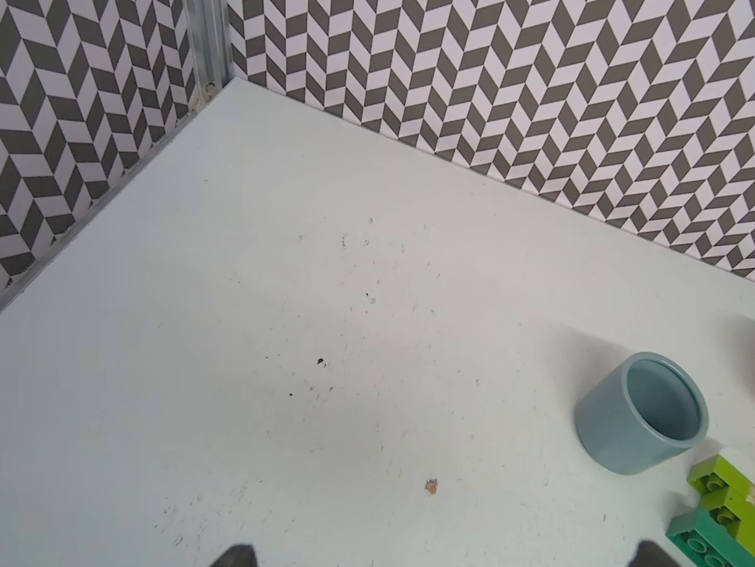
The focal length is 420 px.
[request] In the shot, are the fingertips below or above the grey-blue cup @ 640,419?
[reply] below
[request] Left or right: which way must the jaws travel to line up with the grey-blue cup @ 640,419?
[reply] right
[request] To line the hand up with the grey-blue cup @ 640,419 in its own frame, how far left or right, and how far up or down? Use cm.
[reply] 16.1 centimeters to the right, 12.0 centimeters down
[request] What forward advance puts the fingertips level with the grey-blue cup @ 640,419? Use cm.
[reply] 18.6 centimeters
